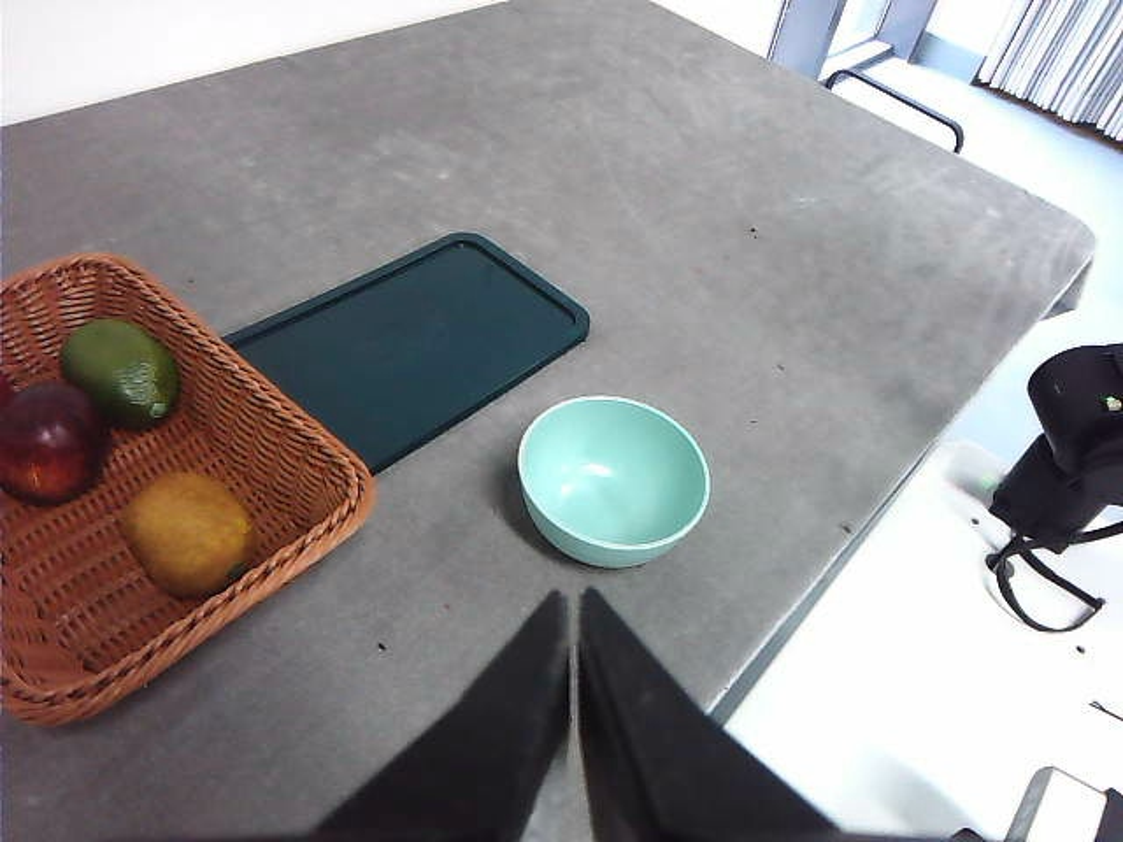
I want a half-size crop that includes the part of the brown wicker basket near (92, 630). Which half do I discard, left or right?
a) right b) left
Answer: a
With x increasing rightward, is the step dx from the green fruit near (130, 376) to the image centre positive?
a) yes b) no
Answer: a
